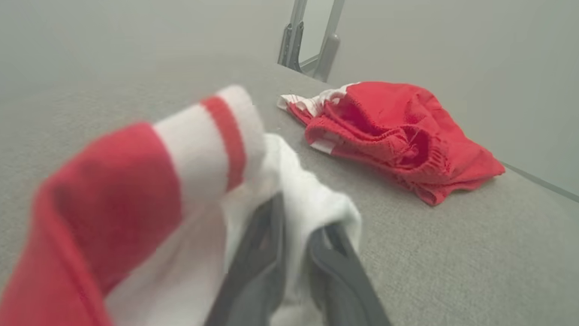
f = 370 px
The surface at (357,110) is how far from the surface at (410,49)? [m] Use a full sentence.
Measured point to point, the surface at (410,49) and the surface at (357,110) are 0.831 m apart.
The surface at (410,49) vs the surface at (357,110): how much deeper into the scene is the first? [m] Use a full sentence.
The surface at (410,49) is more remote from the camera than the surface at (357,110) by 0.732 m.
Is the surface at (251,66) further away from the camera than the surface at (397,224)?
yep
